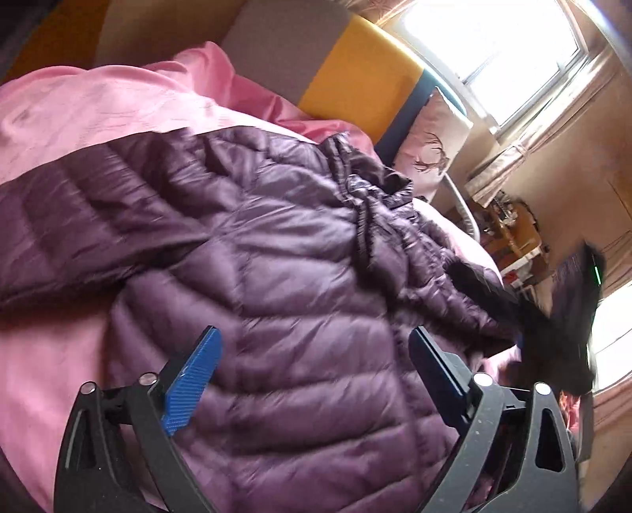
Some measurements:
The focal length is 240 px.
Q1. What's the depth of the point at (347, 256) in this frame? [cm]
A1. 26 cm

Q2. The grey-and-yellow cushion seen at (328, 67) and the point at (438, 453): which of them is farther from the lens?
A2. the grey-and-yellow cushion seen at (328, 67)

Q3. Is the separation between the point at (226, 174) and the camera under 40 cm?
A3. yes

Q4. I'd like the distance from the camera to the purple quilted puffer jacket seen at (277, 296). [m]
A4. 0.18 m

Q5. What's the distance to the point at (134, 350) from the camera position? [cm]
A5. 11 cm

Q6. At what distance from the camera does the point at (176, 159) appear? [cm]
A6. 17 cm

